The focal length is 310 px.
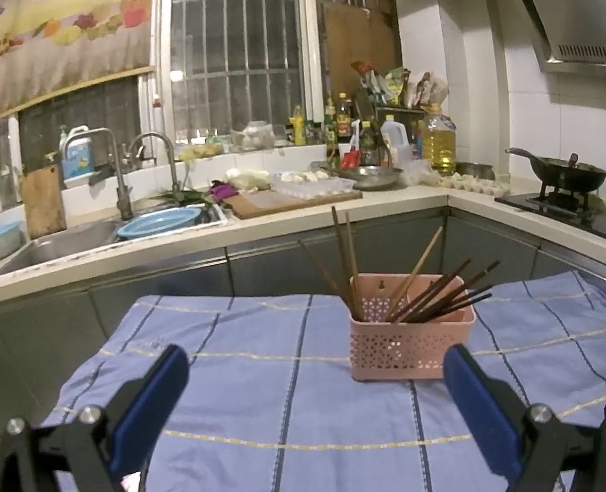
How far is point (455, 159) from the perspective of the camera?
1154 millimetres

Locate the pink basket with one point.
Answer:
[411, 346]

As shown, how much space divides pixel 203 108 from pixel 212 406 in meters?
1.319

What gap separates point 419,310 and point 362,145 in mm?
1022

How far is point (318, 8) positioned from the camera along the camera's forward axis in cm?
120.4

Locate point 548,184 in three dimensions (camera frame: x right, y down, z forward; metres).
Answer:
(0.800, -0.220, 0.777)

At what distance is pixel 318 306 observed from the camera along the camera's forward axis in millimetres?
582

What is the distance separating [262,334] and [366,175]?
73.6cm

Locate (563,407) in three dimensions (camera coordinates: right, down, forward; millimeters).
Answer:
(358, 216, 269)

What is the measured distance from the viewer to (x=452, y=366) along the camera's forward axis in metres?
0.098

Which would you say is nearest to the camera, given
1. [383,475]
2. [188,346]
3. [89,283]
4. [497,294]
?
[383,475]

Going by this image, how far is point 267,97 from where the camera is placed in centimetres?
141.8

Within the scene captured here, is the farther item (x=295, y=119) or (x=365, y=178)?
(x=295, y=119)

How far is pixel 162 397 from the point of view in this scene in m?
0.086

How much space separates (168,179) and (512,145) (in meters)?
1.492

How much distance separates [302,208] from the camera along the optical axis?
0.867 meters

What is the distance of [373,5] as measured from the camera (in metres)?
1.306

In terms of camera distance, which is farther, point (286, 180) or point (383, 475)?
point (286, 180)
